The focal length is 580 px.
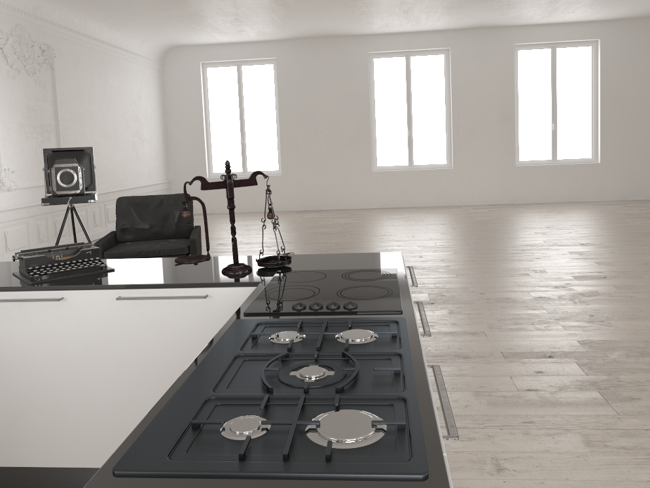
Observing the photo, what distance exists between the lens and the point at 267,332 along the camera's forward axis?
1684 millimetres

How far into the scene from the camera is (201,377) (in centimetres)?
136

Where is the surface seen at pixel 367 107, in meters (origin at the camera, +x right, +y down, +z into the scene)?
(0.94, -3.02, 12.65)

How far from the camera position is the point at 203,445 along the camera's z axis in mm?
1065

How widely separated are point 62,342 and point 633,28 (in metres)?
13.1

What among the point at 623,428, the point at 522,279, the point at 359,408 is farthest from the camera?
the point at 522,279

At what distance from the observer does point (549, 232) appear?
869 cm

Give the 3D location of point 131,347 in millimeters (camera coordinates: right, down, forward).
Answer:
(-794, 423, 2422)

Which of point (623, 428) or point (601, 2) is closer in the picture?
point (623, 428)

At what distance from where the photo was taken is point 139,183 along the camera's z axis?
11.7 m

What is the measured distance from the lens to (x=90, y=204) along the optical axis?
970cm

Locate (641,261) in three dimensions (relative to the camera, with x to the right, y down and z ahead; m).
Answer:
(3.52, 0.19, 6.48)

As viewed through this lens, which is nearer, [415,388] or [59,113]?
[415,388]

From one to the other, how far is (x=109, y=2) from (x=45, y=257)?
7.66 m

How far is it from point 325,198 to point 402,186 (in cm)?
174

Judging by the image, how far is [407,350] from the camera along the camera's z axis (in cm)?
148

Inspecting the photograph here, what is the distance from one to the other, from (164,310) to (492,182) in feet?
37.0

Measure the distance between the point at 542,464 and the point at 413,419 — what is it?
5.83ft

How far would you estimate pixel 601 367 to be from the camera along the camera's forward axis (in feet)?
11.8

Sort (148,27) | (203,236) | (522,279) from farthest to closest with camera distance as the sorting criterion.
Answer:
(148,27) → (203,236) → (522,279)

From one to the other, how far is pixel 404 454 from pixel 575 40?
1303cm

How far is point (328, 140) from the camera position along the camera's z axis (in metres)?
12.8

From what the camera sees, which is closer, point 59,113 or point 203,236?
point 59,113
